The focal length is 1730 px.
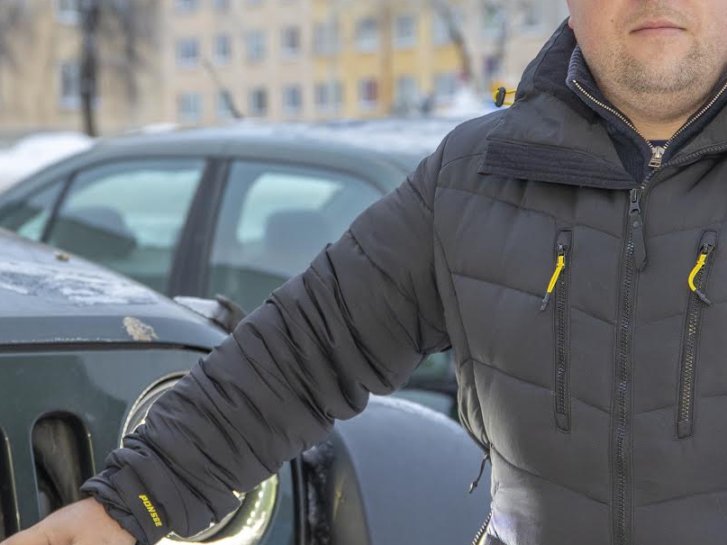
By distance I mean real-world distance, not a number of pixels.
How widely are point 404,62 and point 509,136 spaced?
2431 inches

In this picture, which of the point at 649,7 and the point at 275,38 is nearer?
the point at 649,7

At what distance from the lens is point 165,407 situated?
2.33 metres

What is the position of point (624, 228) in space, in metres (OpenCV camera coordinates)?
(0.32, -0.06, 2.15)

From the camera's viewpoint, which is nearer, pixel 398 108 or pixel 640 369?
pixel 640 369

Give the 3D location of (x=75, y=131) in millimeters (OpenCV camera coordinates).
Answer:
(-7884, -3842, 47070)

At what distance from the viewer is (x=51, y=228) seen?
18.1ft

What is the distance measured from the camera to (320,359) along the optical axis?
241 centimetres

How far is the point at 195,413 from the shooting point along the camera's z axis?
2326 millimetres

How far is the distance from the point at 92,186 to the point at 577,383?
11.7ft

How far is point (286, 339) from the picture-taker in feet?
7.91

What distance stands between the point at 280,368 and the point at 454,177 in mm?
356

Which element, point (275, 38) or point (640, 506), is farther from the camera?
point (275, 38)

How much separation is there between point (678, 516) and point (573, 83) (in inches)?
23.4

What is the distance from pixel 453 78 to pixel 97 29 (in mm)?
21672

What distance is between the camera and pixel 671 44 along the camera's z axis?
2203 mm

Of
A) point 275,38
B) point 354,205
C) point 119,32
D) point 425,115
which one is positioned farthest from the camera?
point 275,38

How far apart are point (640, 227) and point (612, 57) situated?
0.82 ft

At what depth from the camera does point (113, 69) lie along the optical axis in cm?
4257

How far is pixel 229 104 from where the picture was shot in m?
6.33

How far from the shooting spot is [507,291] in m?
2.22

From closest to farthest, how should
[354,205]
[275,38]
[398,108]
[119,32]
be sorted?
[354,205]
[398,108]
[119,32]
[275,38]

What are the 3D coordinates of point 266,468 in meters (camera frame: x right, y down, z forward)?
(-0.13, 0.27, 2.38)
